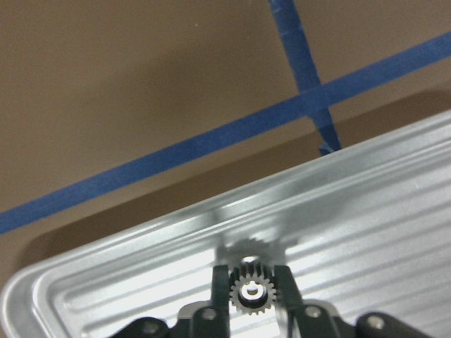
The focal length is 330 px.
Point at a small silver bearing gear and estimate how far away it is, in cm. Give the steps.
Position in the image: (252, 291)
Opposite edges: (241, 260), (259, 312)
Apparent span = √((259 − 241)² + (312 − 260)²) = 55 px
Physical span ≈ 2.4 cm
Depth = focal length × physical span ÷ apparent span = 330 × 2.4 ÷ 55 = 14.4 cm
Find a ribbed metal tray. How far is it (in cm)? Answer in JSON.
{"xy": [357, 217], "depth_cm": 15.2}
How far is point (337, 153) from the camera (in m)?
0.141
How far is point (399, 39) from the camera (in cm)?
13.8
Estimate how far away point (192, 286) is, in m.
0.160
